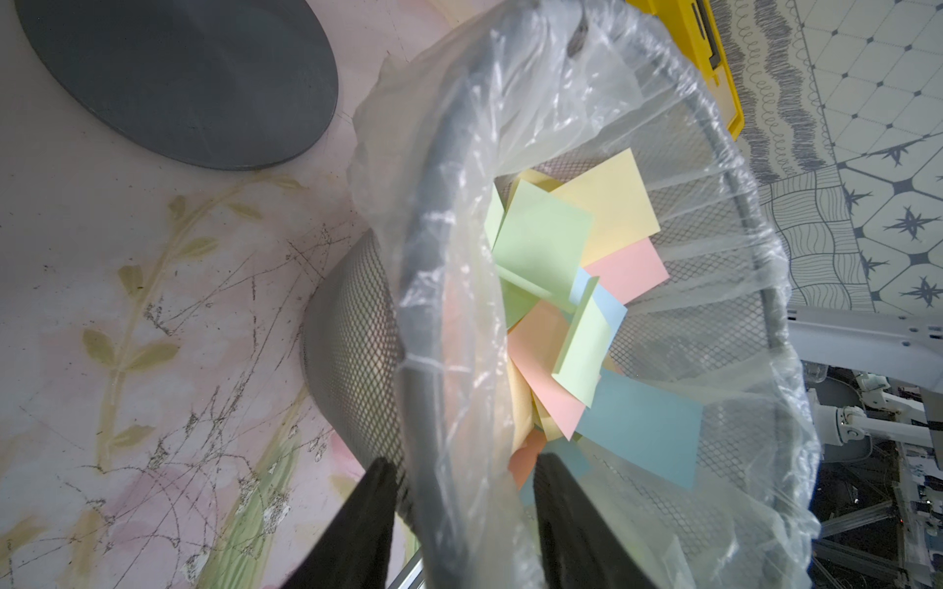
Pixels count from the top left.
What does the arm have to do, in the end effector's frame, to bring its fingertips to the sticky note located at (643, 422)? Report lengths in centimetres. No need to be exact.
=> 10 cm to the right; 6 cm down; 7 cm forward
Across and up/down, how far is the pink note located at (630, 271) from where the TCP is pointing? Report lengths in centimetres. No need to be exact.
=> 10 cm to the right; 0 cm up
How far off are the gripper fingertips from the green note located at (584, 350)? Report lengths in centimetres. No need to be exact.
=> 11 cm
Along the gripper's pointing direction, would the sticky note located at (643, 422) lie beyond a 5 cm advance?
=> yes
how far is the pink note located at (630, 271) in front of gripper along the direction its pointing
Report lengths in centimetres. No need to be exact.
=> 13 cm
